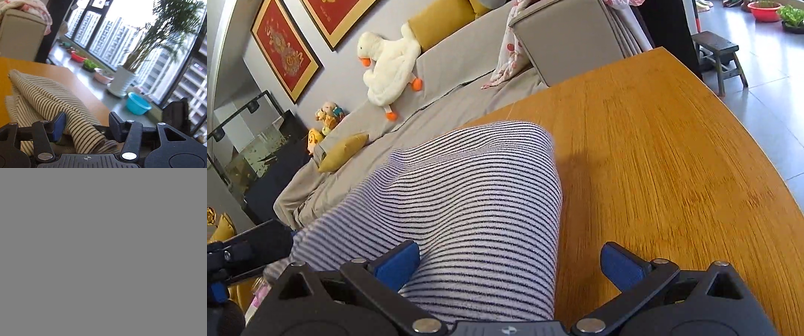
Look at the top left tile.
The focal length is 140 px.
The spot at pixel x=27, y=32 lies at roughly 0.62 metres from the camera.
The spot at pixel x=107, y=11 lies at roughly 2.73 metres from the camera.
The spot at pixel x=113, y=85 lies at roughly 2.05 metres from the camera.
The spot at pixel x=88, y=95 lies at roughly 0.46 metres from the camera.
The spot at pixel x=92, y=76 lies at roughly 2.33 metres from the camera.
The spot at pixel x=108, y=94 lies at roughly 2.05 metres from the camera.
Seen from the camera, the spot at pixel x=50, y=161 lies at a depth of 0.06 metres.
